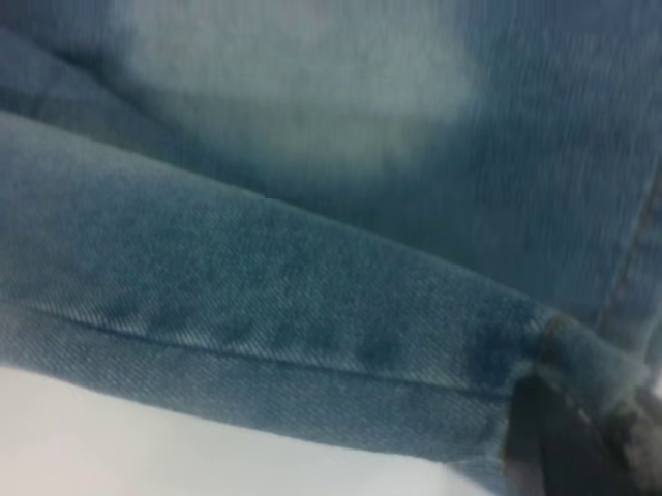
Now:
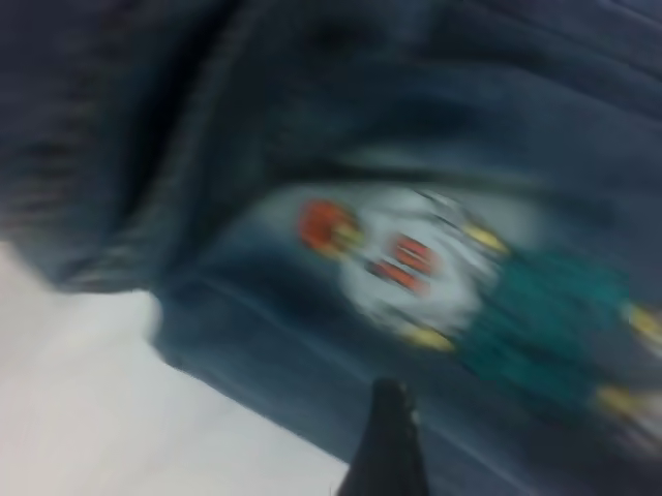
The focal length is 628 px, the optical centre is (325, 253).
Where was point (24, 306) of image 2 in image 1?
out of view
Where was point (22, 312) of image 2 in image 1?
out of view
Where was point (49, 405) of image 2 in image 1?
out of view
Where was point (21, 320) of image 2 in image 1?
out of view
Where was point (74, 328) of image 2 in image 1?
out of view
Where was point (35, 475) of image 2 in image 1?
out of view
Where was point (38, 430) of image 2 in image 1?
out of view
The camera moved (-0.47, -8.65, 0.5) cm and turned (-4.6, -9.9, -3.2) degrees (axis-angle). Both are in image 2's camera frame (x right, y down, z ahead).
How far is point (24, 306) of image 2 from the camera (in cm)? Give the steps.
Same point in image 1: out of view, so can't triangulate
Estimated depth ≈ 38.4 cm
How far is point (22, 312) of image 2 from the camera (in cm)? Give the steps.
Same point in image 1: out of view, so can't triangulate
Estimated depth ≈ 38.5 cm
